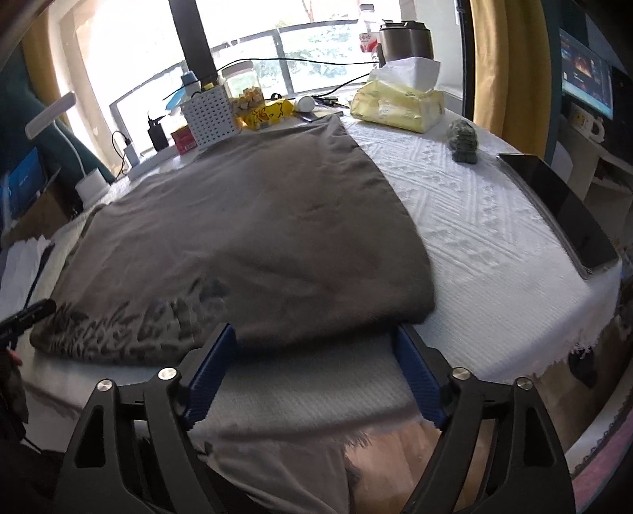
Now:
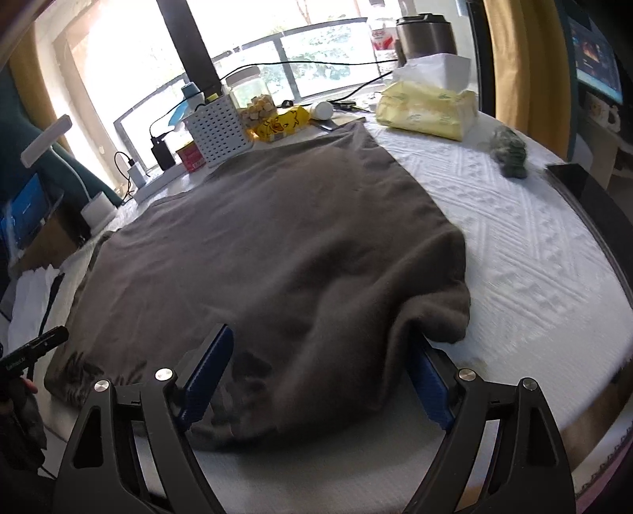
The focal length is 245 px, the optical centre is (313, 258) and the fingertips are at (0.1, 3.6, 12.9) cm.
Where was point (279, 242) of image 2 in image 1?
[249, 202]
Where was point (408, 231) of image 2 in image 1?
[355, 195]
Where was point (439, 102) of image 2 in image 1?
[405, 99]
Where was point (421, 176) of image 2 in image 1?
[378, 158]
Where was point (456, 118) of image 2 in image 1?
[419, 112]
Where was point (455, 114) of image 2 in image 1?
[418, 110]
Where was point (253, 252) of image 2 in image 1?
[229, 209]
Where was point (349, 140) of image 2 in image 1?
[323, 129]
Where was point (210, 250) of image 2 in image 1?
[193, 211]
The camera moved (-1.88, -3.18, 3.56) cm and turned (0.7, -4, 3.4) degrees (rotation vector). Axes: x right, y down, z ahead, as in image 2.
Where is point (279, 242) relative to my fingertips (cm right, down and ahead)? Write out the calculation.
Same point in image 1: (249, 202)
Lens distortion: small
Without the rotation = (249, 202) rotated by (-0.7, 4, -3.4) degrees = (264, 209)
Shift in y = 209 − 242 = -33 px
Pixels from centre = 209 − 258 = -49 px
Depth = (focal length × move down − pixels from centre × move ahead) ÷ shift = (245 × (-3.18) − (-49) × 3.56) ÷ (-33) = (-779.1 − (-174.44)) ÷ (-33) = -604.66 ÷ (-33) = 18.3 cm
Right of the camera = (x − centre x) × depth ÷ focal length = (279 − 313) × 18.3 ÷ 245 = -2.5 cm
Down from the camera = (y − centre y) × depth ÷ focal length = (242 − 258) × 18.3 ÷ 245 = -1.2 cm
Offset = (right, down, depth) − fingertips = (-2.5, -1.2, 18.3) − (0.1, 3.6, 12.9) = (-2.6, -4.8, 5.4) cm
Would closing now pinch that exact spot? no
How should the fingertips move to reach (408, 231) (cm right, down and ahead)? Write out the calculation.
Same point in image 1: (355, 195)
Lens distortion: too large to triangulate
Estimated depth ≈ 15.1 cm
Right of the camera ≈ 6.2 cm
Down from the camera ≈ -1.8 cm
Offset = (right, down, depth) − fingertips = (6.2, -1.8, 15.1) − (0.1, 3.6, 12.9) = (6.1, -5.4, 2.2) cm
Would closing now pinch that exact spot? no
